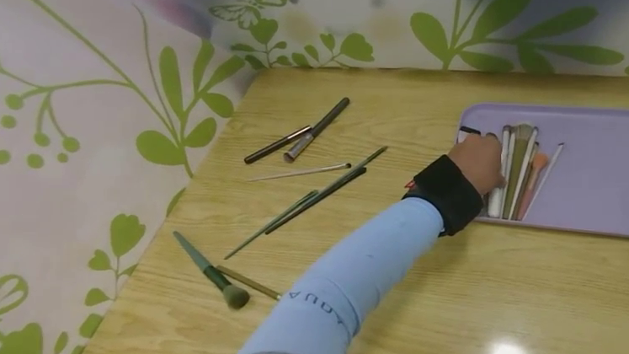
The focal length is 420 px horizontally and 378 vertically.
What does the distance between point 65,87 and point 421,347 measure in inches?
18.33

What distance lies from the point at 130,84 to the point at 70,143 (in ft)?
0.36

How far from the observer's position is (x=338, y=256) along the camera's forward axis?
1.061ft

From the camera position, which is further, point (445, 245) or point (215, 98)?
point (215, 98)

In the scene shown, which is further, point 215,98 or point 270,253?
point 215,98

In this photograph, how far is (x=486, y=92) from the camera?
0.63 m

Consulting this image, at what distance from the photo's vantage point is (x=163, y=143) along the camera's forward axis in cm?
60.5

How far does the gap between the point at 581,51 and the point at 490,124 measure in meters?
0.15

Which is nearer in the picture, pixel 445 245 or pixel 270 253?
pixel 445 245

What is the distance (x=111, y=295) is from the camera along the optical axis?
0.55 meters

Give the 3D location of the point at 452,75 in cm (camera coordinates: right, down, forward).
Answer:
(22.7, -18.4, 68.3)

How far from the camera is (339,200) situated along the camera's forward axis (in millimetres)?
566

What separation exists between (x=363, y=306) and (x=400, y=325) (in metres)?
0.14

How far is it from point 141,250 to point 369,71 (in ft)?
1.52

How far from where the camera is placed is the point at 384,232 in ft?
1.12

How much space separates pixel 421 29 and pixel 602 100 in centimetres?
28.2

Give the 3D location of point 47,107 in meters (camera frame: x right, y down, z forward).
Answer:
(-0.255, -0.072, 0.473)

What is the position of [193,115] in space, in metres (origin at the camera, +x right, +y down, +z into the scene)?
(-0.168, -0.095, 0.655)

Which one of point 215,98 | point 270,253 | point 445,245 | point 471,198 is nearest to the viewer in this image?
point 471,198

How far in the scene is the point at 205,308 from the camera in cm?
50.9

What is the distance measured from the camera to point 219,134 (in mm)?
719

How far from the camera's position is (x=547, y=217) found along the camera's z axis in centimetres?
45.3

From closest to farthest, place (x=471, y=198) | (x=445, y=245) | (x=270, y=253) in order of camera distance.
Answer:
(x=471, y=198) < (x=445, y=245) < (x=270, y=253)
